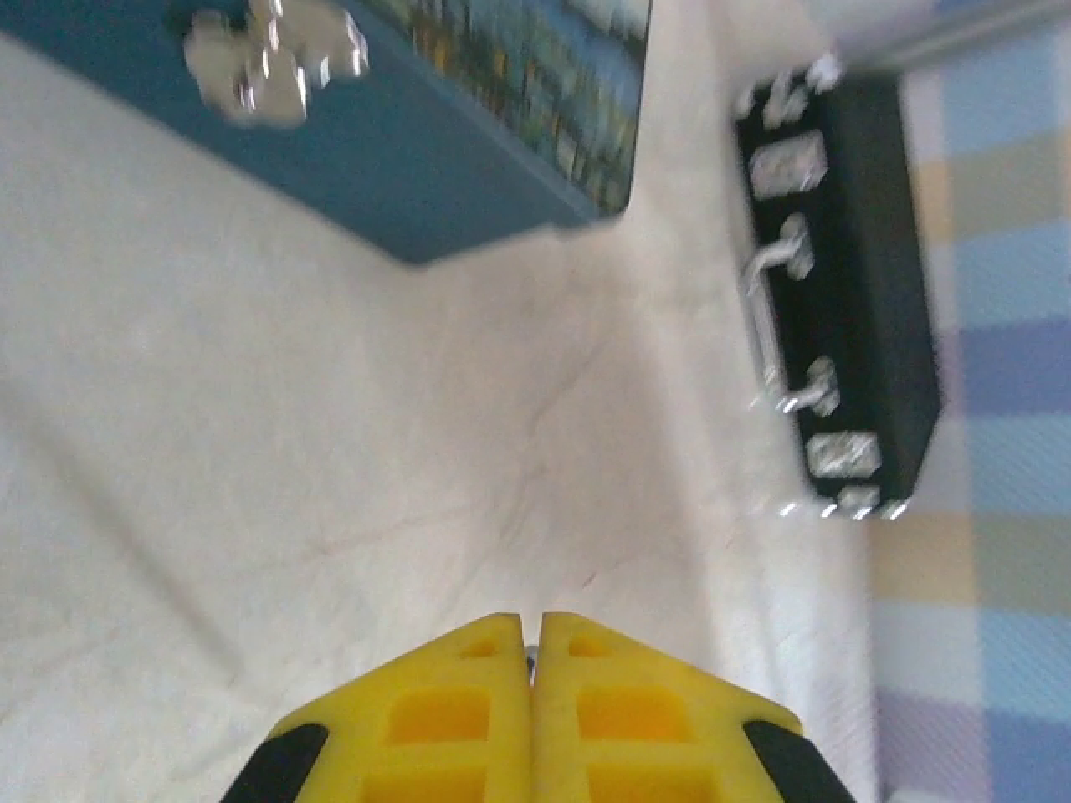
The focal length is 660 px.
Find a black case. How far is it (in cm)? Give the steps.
Location: (837, 285)
Opposite edges: (809, 67), (867, 514)
Size in pixels = √((867 − 809)² + (514 − 67)²) = 451 px
Real size ≈ 29.0 cm
Depth = focal length × real size ÷ size in pixels = 660 × 29.0 ÷ 451 = 42.4 cm
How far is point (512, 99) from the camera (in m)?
0.137
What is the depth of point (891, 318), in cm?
43.9
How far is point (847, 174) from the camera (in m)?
0.389
